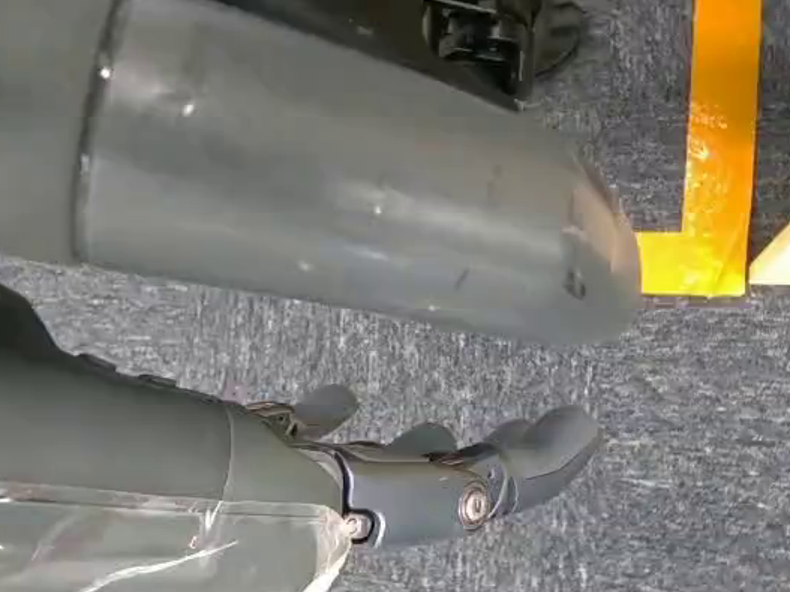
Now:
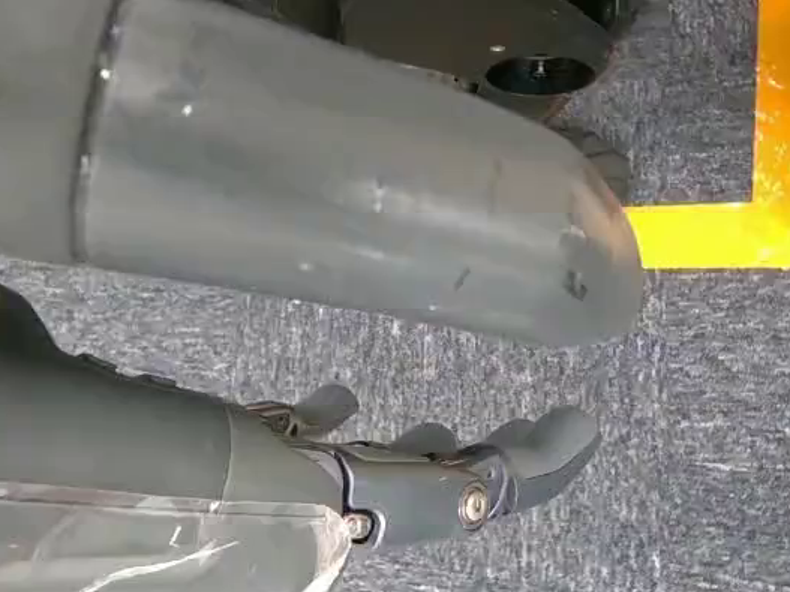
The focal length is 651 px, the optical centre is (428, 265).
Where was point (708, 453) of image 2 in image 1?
[634, 470]
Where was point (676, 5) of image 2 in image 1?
[618, 40]
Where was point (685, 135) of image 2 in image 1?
[622, 166]
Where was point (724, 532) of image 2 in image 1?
[647, 545]
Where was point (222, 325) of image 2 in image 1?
[172, 335]
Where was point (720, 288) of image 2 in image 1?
[649, 313]
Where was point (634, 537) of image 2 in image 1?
[563, 549]
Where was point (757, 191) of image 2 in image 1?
[686, 221]
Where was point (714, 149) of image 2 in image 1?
[648, 180]
